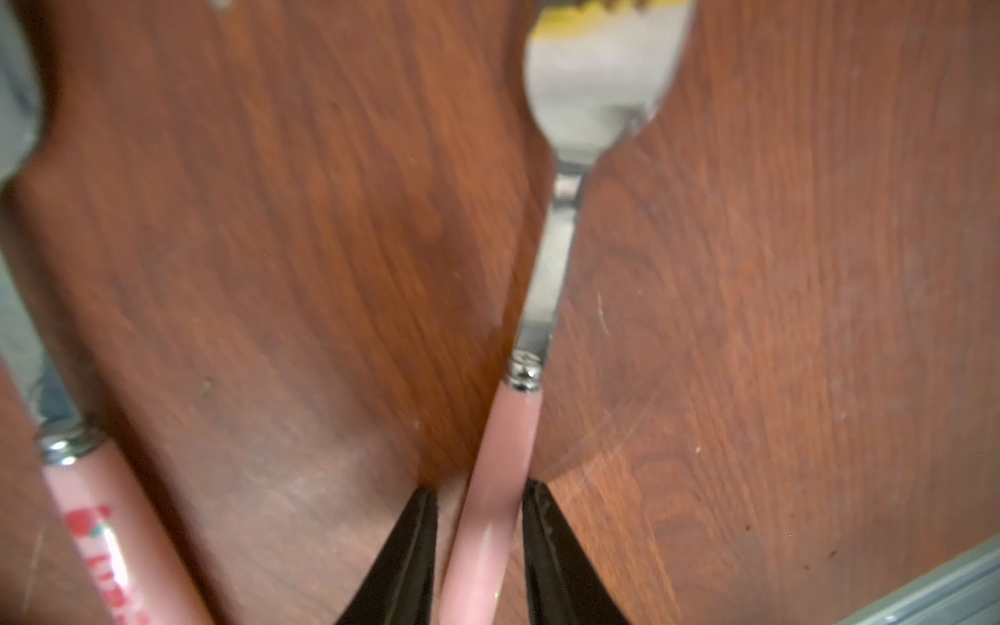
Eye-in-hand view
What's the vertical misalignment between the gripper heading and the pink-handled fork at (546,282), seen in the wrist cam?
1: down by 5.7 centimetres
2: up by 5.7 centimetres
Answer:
2
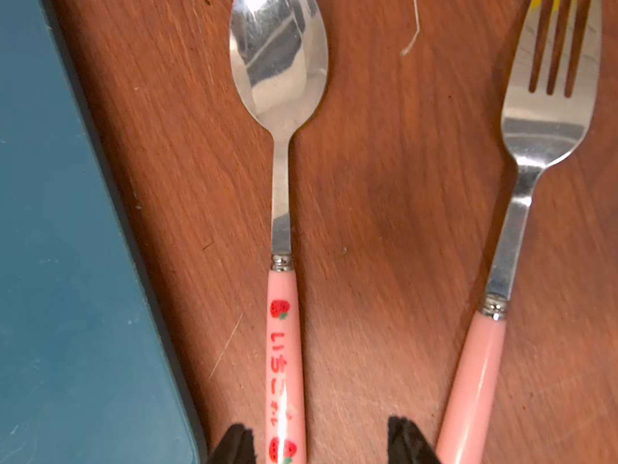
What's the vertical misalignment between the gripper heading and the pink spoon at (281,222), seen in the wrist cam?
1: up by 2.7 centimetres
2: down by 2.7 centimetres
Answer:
1
